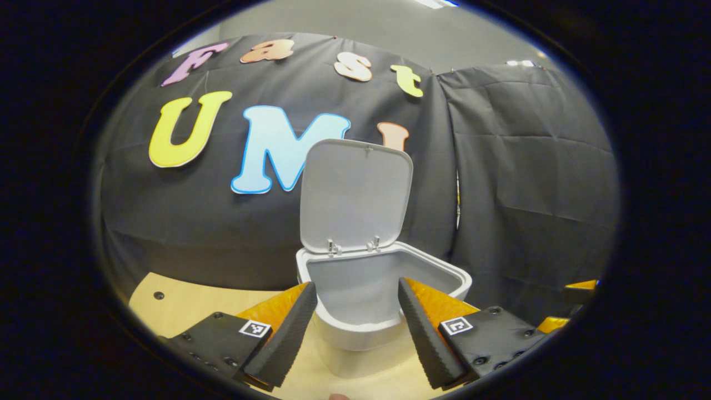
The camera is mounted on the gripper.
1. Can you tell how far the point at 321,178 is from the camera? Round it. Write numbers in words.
Twenty-nine centimetres
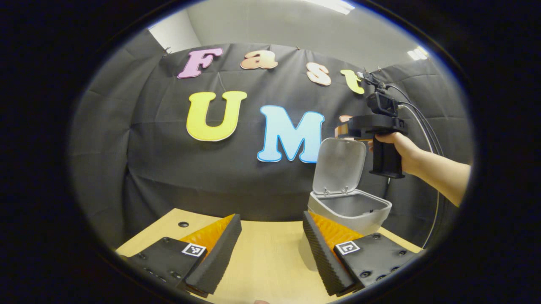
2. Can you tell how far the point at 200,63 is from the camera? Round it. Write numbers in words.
Sixty-nine centimetres
